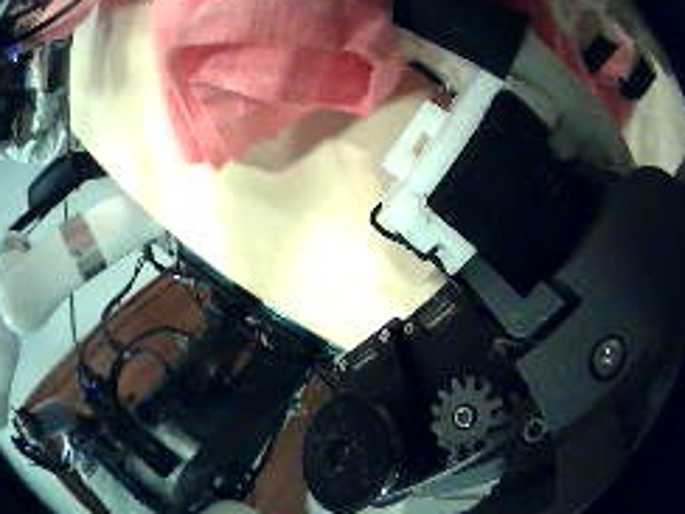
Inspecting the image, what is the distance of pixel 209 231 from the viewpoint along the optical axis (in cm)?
17.3

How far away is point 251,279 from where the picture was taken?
0.627ft

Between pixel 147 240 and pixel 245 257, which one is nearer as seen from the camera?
pixel 245 257

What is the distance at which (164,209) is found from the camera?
0.184m

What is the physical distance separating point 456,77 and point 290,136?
0.285 feet

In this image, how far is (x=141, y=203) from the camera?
200 mm

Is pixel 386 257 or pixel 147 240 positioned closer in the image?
pixel 386 257

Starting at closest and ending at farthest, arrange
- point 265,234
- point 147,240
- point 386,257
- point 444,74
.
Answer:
1. point 444,74
2. point 386,257
3. point 265,234
4. point 147,240

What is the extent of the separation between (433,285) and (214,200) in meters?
0.172

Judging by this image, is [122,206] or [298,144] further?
[122,206]

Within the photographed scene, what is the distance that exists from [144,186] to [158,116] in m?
0.108

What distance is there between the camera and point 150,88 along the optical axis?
9.8 cm

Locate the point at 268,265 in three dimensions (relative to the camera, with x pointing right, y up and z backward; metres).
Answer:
(-0.061, -0.008, -0.169)

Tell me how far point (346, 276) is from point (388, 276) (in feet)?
0.095

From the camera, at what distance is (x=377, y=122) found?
0.279 feet

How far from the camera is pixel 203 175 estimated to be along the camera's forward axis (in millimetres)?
136

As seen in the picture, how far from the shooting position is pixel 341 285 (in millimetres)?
153

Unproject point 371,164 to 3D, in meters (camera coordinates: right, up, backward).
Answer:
(0.015, 0.045, -0.098)

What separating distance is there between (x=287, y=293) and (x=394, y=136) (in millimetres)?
148

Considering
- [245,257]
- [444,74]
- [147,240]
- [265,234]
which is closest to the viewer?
[444,74]

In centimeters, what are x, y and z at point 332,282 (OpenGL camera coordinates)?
(-0.7, -1.9, -15.5)

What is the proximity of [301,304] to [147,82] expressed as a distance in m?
0.251

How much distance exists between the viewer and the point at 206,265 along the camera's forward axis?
1.040ft
